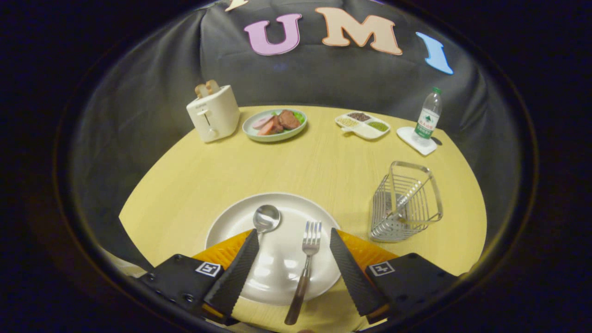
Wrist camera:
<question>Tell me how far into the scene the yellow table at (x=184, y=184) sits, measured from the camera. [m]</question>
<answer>0.310</answer>
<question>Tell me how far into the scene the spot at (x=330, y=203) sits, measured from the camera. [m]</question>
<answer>0.256</answer>
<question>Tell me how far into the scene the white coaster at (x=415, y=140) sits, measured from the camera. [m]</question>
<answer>0.383</answer>
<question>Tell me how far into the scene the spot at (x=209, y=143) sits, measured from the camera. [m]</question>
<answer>0.460</answer>
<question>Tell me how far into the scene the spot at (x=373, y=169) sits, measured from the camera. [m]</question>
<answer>0.312</answer>
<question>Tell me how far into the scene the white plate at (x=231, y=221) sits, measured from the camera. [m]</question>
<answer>0.219</answer>
